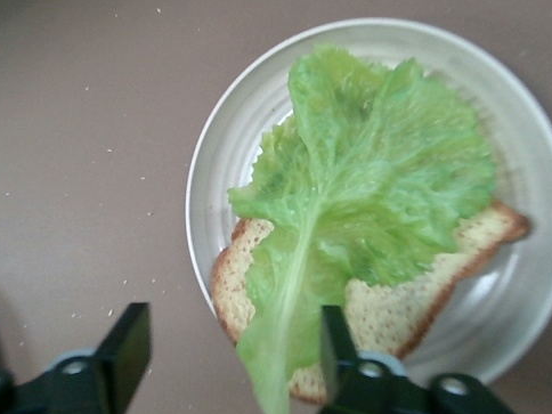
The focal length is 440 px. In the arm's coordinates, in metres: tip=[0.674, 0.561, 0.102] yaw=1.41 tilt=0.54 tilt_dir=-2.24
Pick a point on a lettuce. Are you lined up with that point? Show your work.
Lettuce: pixel (366, 180)
Spot straight below the gripper: (278, 309)
Gap right in the picture: about 0.036 m
Gap up in the picture: about 0.057 m
Picture right, in the arm's axes = (cos(yaw), sin(yaw)) = (cos(1.41), sin(1.41)) = (0.160, 0.987)
Picture up, in the arm's axes = (-sin(yaw), cos(yaw)) = (-0.987, 0.160)
Move = gap right * picture right + gap up * picture up = 0.036 * (0.160, 0.987) + 0.057 * (-0.987, 0.160) = (-0.050, 0.045) m
Target = tip + move = (0.674, 0.561) + (-0.050, 0.045) = (0.624, 0.606) m
Length of the move = sqrt((-0.050)^2 + 0.045^2) = 0.067 m
Lined up (within 0.02 m)? 0.067 >= 0.02, so no
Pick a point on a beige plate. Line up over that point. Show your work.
Beige plate: pixel (500, 310)
Spot straight below the gripper: (278, 309)
Gap right in the picture: about 0.088 m
Gap up in the picture: about -0.004 m
Picture right, in the arm's axes = (cos(yaw), sin(yaw)) = (cos(1.41), sin(1.41)) = (0.160, 0.987)
Picture up, in the arm's axes = (-sin(yaw), cos(yaw)) = (-0.987, 0.160)
Move = gap right * picture right + gap up * picture up = 0.088 * (0.160, 0.987) + (-0.004) * (-0.987, 0.160) = (0.018, 0.086) m
Target = tip + move = (0.674, 0.561) + (0.018, 0.086) = (0.692, 0.647) m
Length of the move = sqrt(0.018^2 + 0.086^2) = 0.088 m
Lined up before moving (within 0.02 m)? 0.088 >= 0.02, so no
